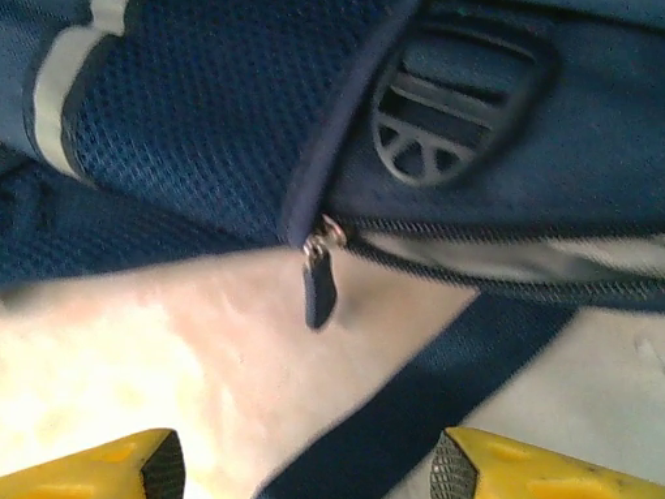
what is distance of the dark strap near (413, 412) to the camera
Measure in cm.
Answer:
15.4 cm
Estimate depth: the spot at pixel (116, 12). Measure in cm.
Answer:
14.1 cm
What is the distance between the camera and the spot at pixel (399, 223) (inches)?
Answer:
5.1 in
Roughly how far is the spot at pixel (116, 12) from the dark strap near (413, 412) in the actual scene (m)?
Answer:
0.144 m
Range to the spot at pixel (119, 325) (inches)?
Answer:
7.1 in
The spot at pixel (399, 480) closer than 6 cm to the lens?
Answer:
No
